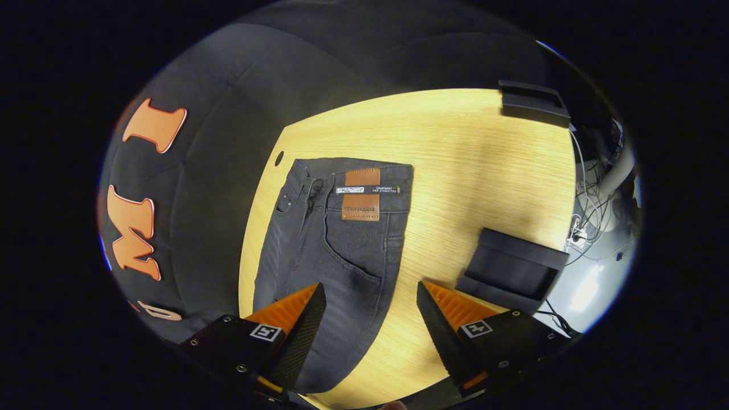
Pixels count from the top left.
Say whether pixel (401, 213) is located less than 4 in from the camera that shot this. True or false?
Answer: False.
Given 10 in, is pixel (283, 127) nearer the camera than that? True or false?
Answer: False.
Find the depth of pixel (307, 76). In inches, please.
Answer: 17.8 in.
